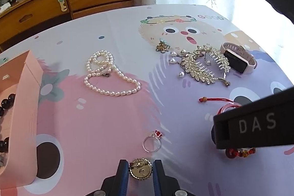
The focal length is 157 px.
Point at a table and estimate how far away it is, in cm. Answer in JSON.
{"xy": [99, 124], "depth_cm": 16.4}
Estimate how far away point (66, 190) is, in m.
0.129
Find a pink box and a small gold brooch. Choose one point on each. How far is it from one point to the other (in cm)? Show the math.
Pink box: pixel (23, 124), depth ≈ 13.2 cm
Small gold brooch: pixel (141, 170), depth ≈ 13.2 cm
Gap across the image ≈ 13.1 cm
Depth gap = 13.2 − 13.2 = 0.0 cm
Straight-line distance = √(gap across the image² + depth gap²) = √(13.1² + 0.0²) = 13.1 cm
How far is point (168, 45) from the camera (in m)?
0.220
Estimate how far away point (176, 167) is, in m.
0.139
